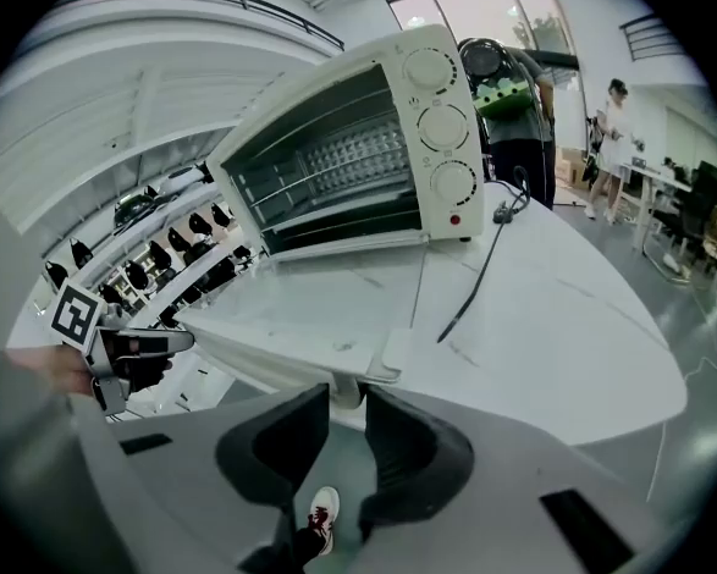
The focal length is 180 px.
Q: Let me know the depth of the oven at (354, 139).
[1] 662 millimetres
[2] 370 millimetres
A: 2
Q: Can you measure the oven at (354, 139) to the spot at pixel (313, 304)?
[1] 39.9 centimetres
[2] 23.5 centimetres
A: 1
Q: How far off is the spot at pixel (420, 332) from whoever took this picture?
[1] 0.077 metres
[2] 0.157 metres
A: 2
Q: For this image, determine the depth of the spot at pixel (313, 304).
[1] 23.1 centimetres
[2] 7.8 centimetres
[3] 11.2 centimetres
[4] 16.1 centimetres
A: 1
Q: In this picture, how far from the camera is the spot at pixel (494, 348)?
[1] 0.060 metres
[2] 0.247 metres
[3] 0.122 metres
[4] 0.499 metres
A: 3
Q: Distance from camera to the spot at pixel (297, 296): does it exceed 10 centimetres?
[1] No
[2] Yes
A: 2
